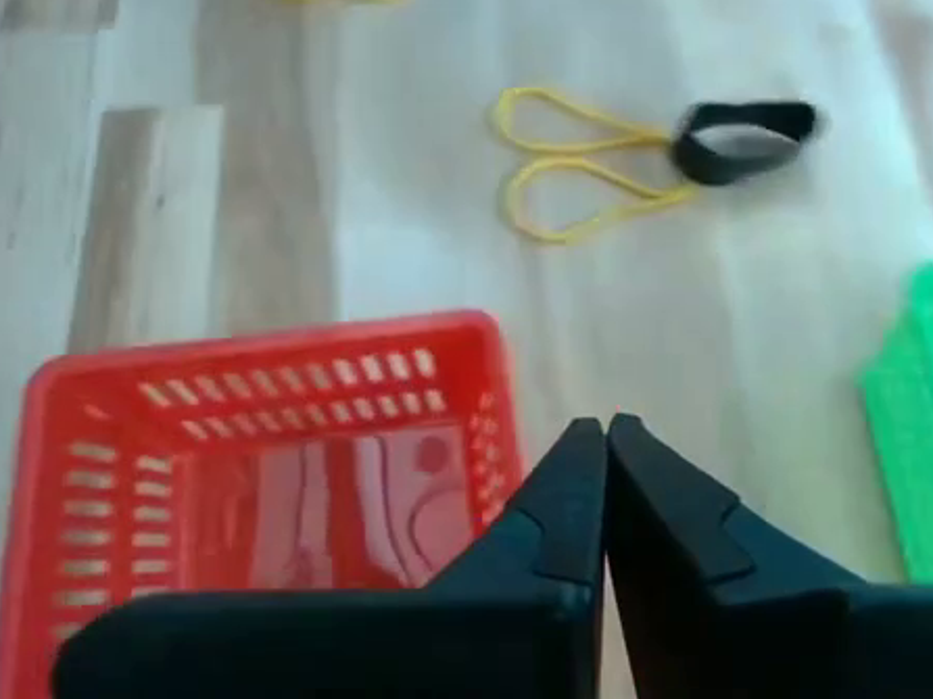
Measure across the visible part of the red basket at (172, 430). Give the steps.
True size ≈ 11.3 cm
Edge pixels: (10, 536), (521, 467)
Size in the image = √((521 - 10)² + (536 - 467)²) = 516 px
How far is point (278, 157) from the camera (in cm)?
24.8
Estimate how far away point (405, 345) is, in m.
0.17
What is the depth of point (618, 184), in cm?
25.1
